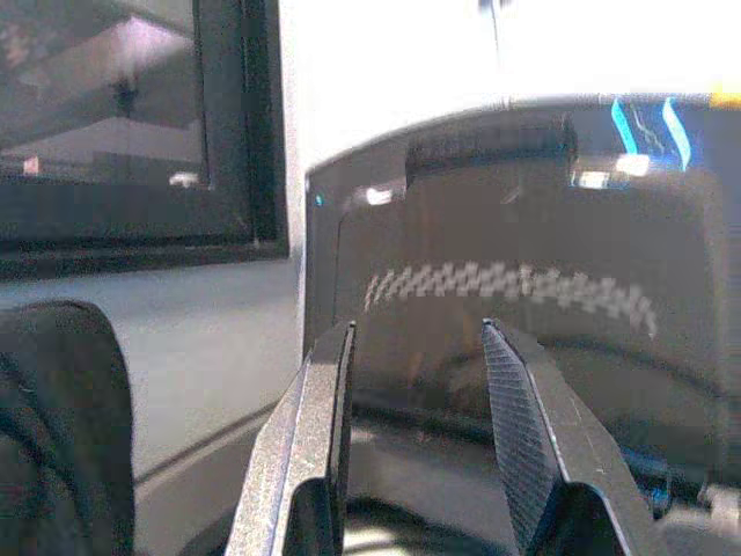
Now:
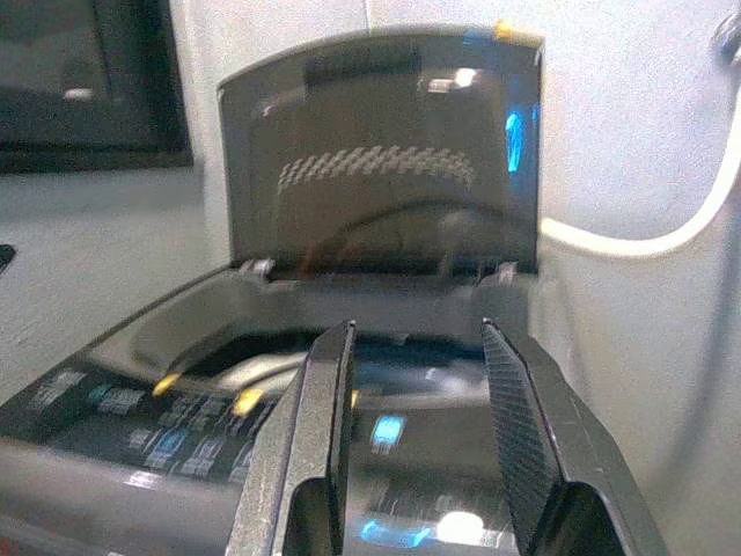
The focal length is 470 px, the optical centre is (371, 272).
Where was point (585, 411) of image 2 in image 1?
on the gripper
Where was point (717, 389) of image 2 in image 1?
out of view
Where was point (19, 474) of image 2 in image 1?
out of view
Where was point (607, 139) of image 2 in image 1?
out of view
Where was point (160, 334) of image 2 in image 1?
hidden
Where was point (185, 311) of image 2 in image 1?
hidden
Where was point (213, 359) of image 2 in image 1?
hidden
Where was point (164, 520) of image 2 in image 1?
out of view
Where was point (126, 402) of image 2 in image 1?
out of view
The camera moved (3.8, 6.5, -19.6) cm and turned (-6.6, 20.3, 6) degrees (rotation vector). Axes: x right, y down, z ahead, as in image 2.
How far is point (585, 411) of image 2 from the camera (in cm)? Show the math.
In image 1: it moves with the camera, so can't triangulate
Depth by eye ≈ 7.8 cm
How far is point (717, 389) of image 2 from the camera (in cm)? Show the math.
In image 1: out of view, so can't triangulate
Depth by eye ≈ 70.3 cm
